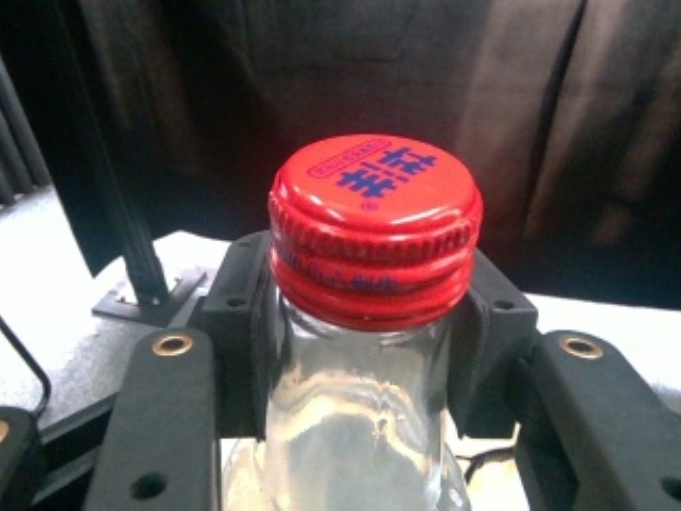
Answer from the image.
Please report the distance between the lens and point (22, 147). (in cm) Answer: 211.0
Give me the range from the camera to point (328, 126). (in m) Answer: 1.236
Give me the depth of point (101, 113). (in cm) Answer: 121.8
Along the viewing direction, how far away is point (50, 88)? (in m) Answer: 1.108
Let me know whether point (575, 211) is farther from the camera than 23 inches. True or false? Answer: True.
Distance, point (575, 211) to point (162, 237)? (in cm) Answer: 128.6
